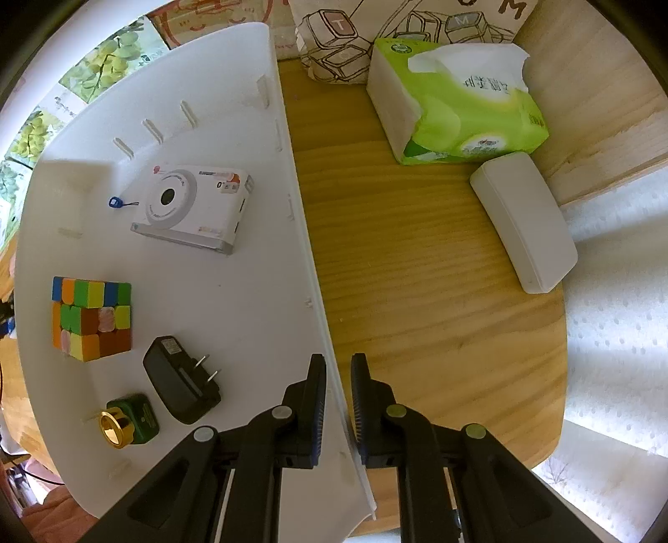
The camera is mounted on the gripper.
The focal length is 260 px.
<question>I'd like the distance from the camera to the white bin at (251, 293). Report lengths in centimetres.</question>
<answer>Approx. 16.4 centimetres</answer>
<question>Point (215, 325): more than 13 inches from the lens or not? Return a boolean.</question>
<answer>False</answer>
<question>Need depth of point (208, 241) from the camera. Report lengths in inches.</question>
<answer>Approx. 5.8 inches</answer>
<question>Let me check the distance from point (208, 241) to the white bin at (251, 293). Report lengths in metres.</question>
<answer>Approx. 0.045 metres</answer>
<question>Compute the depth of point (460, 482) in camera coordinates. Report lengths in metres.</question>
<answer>Approx. 0.053 metres</answer>
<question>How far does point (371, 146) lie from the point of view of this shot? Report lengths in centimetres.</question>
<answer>Approx. 17.6 centimetres</answer>
